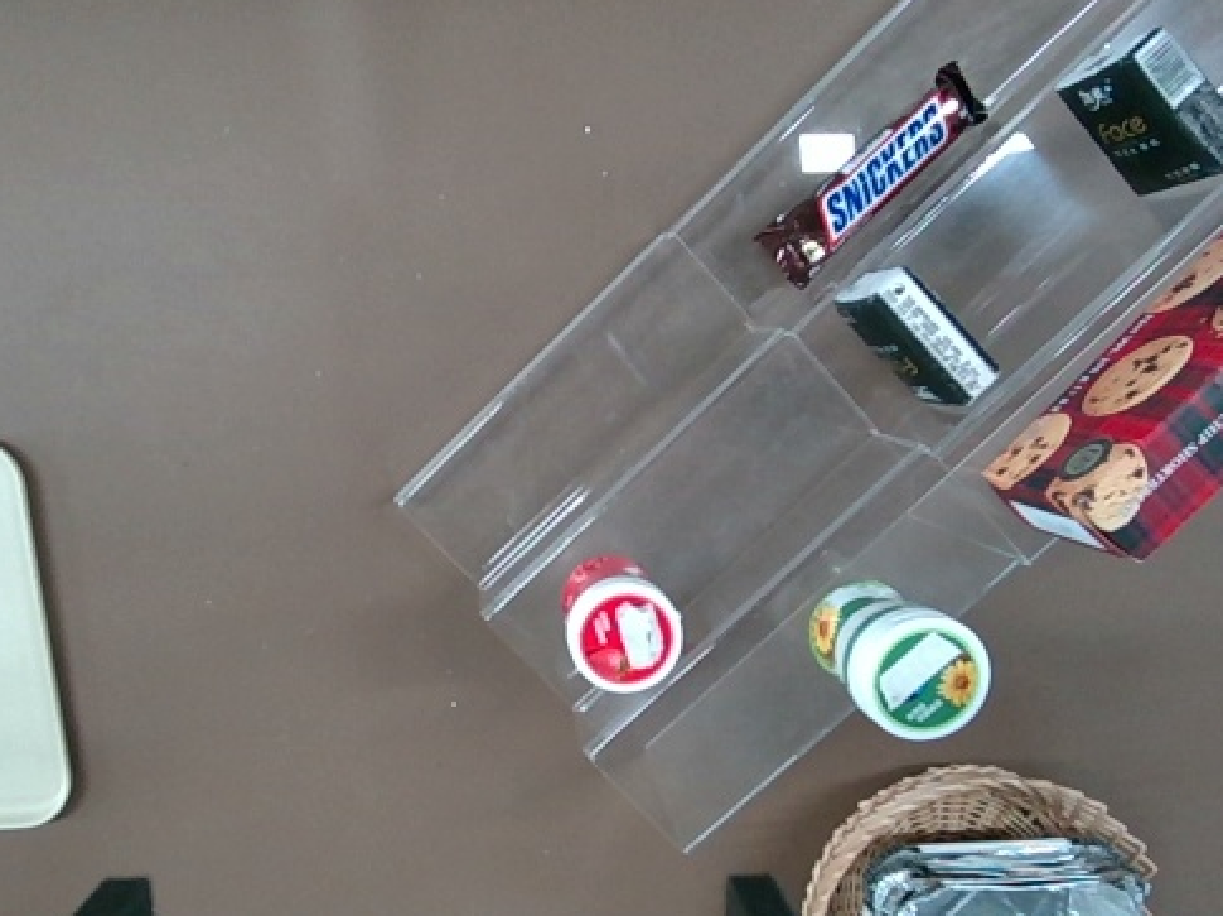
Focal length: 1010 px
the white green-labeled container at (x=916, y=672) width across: 4.6 centimeters
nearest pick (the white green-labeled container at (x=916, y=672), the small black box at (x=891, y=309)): The white green-labeled container
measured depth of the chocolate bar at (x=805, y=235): 50.1 centimeters
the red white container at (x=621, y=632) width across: 4.8 centimeters
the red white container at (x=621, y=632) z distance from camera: 42.3 centimeters
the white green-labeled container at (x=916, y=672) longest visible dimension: 8.0 centimeters
